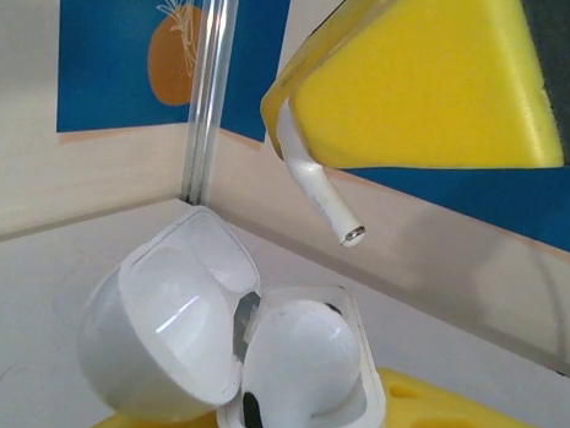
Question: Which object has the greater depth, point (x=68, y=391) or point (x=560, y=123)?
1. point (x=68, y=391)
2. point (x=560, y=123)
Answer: 1

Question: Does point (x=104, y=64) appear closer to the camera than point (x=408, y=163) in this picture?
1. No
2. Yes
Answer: 1

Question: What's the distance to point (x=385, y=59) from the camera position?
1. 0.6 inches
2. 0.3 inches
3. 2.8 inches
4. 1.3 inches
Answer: 3

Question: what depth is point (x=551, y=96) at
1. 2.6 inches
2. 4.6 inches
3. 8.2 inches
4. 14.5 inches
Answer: 1

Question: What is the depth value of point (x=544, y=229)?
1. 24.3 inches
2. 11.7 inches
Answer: 1

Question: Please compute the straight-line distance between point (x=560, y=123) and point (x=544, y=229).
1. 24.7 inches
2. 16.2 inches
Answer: 1

